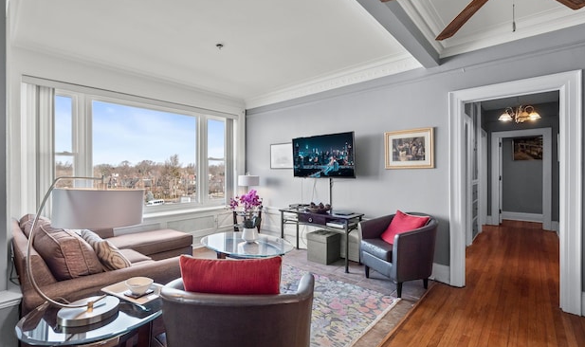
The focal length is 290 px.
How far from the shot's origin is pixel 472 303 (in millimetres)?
2822

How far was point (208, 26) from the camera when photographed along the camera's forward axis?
281cm

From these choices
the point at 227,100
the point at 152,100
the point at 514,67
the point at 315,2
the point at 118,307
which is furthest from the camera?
the point at 227,100

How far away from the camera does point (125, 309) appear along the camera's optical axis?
156cm

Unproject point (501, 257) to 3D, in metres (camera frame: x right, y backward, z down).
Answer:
(3.09, -4.27, 1.24)

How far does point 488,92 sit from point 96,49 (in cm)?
441

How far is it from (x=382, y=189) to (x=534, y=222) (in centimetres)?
536

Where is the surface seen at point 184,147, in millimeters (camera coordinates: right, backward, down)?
(-1880, -4978, -453)

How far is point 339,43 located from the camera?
321cm

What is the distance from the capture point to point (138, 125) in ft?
14.6

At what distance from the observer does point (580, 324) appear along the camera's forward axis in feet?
7.95

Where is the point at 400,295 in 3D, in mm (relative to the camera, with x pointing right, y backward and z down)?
(1116, -2973, 1259)

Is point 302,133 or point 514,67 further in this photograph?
point 302,133

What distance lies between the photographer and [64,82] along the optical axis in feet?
11.7

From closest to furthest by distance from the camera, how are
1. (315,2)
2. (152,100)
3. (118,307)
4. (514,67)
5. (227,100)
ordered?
1. (118,307)
2. (315,2)
3. (514,67)
4. (152,100)
5. (227,100)

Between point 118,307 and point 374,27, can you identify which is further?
point 374,27

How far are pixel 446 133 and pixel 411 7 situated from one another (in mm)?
1511

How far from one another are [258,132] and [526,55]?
13.3 feet

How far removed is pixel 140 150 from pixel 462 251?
4591mm

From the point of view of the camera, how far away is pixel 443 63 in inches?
131

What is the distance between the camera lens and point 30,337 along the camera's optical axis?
1.27 meters

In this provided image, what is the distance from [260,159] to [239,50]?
96.6 inches

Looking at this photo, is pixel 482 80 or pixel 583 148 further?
pixel 482 80
